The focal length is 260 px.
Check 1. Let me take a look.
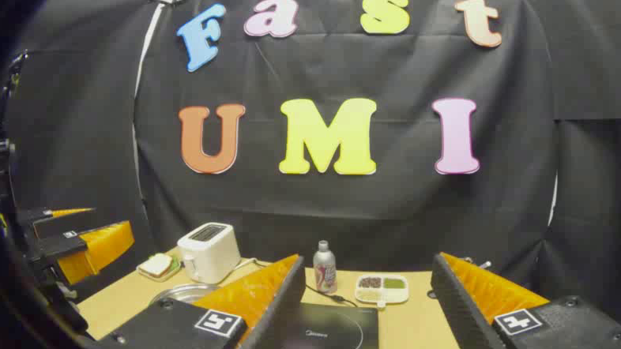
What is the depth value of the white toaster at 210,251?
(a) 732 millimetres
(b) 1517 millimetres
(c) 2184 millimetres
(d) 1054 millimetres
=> (a) 732 millimetres
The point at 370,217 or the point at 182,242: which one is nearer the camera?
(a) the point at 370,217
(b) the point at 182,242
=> (b) the point at 182,242
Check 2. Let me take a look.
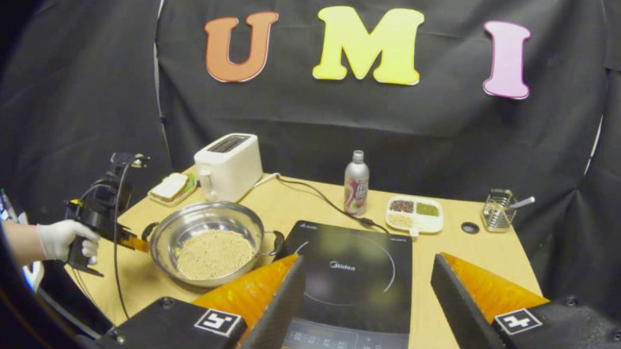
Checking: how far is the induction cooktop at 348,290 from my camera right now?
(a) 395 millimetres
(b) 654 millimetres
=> (a) 395 millimetres
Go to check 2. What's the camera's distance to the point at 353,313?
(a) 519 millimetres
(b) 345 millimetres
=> (b) 345 millimetres
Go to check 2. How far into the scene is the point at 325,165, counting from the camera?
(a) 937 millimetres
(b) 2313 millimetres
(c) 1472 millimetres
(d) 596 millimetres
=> (a) 937 millimetres
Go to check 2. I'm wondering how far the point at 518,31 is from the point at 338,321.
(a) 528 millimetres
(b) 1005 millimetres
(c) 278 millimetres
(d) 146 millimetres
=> (b) 1005 millimetres
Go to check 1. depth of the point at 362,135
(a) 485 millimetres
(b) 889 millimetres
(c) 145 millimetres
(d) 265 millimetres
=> (b) 889 millimetres
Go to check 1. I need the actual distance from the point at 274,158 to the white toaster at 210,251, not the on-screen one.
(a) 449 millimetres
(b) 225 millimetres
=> (a) 449 millimetres
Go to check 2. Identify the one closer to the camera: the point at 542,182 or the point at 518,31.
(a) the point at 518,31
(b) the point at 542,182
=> (a) the point at 518,31
